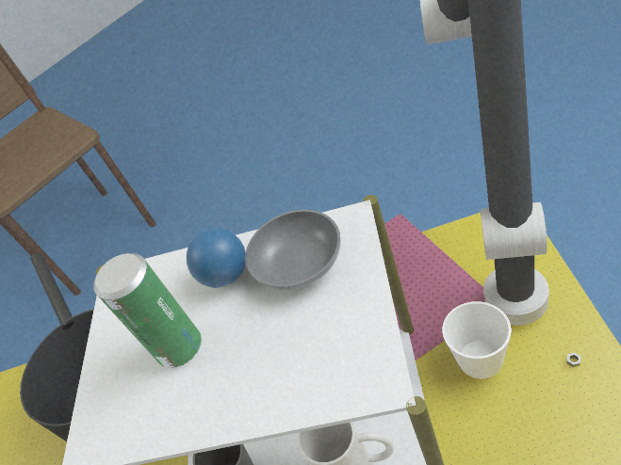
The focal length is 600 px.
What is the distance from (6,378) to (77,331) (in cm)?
21.4

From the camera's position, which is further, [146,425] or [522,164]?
[522,164]

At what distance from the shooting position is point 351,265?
0.65 metres

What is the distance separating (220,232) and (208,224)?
1.64m

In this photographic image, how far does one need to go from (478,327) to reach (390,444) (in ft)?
0.73

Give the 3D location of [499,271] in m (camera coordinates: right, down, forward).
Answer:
(0.258, 0.053, 0.820)

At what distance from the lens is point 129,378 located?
0.63 meters

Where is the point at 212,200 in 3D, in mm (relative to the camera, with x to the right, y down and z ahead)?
(-386, -128, 2351)

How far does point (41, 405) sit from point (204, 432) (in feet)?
1.61

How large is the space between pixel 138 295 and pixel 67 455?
193mm

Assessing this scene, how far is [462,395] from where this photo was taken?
2.702ft

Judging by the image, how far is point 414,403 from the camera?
528 millimetres

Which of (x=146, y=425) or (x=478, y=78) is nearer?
(x=146, y=425)

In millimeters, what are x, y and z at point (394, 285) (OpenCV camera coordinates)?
(114, 72, 816)

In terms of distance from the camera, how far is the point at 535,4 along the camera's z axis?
261.9 centimetres

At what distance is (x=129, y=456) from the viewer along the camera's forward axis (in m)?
0.57

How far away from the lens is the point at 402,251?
101.6 centimetres

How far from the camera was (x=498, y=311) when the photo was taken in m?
0.80

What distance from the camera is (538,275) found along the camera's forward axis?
873 millimetres

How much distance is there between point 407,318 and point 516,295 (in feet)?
0.51
